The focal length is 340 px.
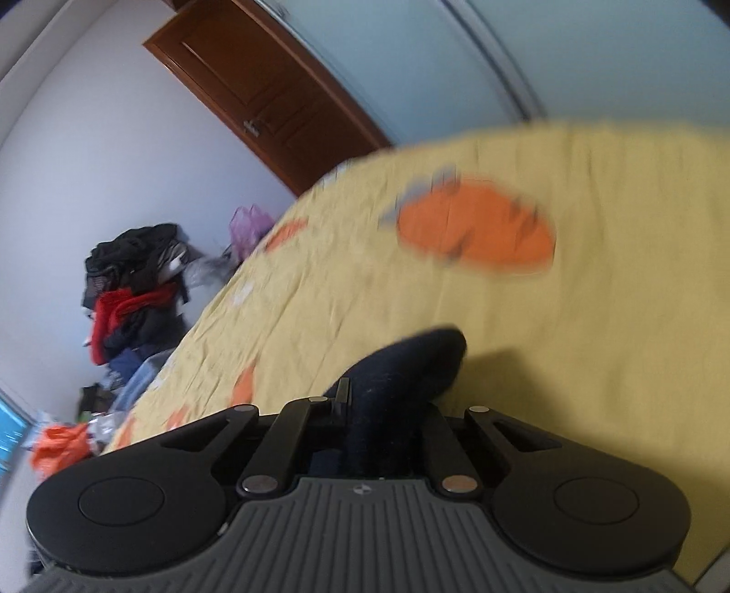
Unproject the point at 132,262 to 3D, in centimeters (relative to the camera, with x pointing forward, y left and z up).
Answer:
(175.2, 141.5, 26.2)

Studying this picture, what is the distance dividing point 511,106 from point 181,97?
2250mm

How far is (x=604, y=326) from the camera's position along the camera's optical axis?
113 millimetres

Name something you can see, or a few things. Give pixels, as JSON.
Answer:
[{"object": "navy sleeve", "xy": [410, 365]}]

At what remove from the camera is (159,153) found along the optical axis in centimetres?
190.9

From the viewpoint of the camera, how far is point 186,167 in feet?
6.601

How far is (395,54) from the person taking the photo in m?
0.766

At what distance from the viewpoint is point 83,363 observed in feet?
6.865

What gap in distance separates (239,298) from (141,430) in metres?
0.336

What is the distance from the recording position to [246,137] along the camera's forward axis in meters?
2.032

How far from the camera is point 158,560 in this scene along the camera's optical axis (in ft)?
0.105

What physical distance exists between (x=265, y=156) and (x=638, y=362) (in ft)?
7.854

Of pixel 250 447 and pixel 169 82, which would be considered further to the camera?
pixel 169 82

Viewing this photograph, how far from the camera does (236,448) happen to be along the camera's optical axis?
7.0cm

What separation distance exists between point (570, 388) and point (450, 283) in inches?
4.32

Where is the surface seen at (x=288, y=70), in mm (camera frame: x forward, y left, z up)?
(1957, 513, 1663)

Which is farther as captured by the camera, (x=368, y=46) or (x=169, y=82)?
(x=169, y=82)

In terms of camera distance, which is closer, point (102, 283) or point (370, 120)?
point (370, 120)
